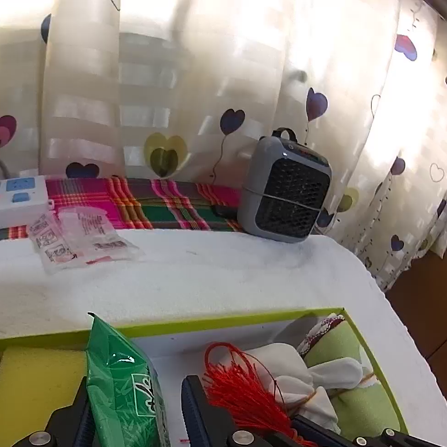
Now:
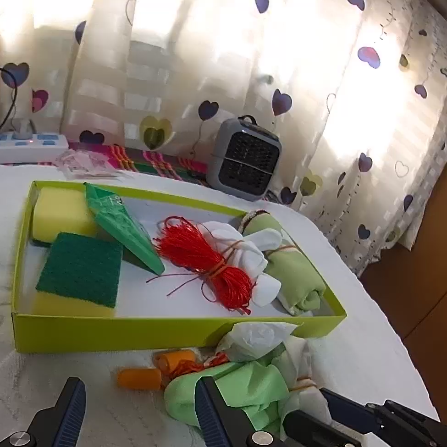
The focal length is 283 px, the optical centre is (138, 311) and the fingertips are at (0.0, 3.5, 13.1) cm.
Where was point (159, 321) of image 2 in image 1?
out of view
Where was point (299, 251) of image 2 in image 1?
[379, 382]
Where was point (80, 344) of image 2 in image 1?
out of view
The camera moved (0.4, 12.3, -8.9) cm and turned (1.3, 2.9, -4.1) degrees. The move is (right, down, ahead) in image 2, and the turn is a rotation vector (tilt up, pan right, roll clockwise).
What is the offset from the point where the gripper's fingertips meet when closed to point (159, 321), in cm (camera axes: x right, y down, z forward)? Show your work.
In image 1: out of view, so can't triangulate
Depth by eye ≈ 14.8 cm
Right of the camera = (x - centre x) * depth / focal length = (159 - 138) * 14.8 / 283 = 1.1 cm
Down from the camera = (y - centre y) * depth / focal length = (321 - 311) * 14.8 / 283 = 0.5 cm
Offset = (right, down, depth) - fingertips = (1.1, 0.5, 14.8) - (0.0, 3.5, 13.1) = (1.1, -3.0, 1.7) cm
If I closed now, would that point be between the fingertips? no
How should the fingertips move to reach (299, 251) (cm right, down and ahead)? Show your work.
In image 1: (379, 382)
Lens distortion: too large to triangulate
Depth by eye ≈ 24.1 cm
Right of the camera ≈ 15.8 cm
Down from the camera ≈ -5.8 cm
Offset = (right, down, depth) - fingertips = (15.8, -5.8, 24.1) - (0.0, 3.5, 13.1) = (15.8, -9.3, 11.0) cm
If I closed now, would that point be between the fingertips? no
